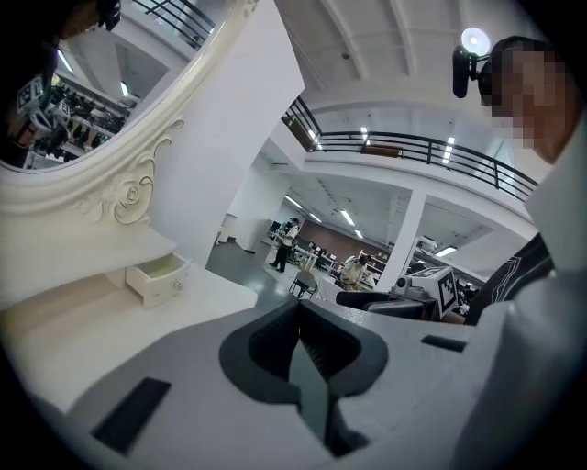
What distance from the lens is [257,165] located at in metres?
3.349

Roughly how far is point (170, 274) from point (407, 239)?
223.3 centimetres

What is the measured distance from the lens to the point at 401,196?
6.660ft

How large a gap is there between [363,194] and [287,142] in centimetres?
208.0

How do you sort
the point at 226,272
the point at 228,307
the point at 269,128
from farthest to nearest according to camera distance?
the point at 226,272 > the point at 269,128 > the point at 228,307

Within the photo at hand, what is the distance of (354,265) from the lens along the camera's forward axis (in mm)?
2521

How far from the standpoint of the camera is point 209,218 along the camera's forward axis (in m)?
0.642

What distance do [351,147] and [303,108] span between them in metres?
1.484

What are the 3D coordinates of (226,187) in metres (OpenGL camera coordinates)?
(-0.356, 0.236, -0.654)

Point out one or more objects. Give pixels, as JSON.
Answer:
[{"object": "drawer", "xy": [158, 278]}]

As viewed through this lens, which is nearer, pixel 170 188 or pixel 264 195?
pixel 170 188

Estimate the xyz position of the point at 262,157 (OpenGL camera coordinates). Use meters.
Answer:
(-0.860, 2.020, -3.367)

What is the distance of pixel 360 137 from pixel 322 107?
1538 mm

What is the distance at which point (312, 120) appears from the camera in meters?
2.804

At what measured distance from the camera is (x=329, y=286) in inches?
91.03

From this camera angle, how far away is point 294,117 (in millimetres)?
2563

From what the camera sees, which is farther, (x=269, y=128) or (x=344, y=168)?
(x=344, y=168)

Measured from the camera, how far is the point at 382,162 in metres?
1.939
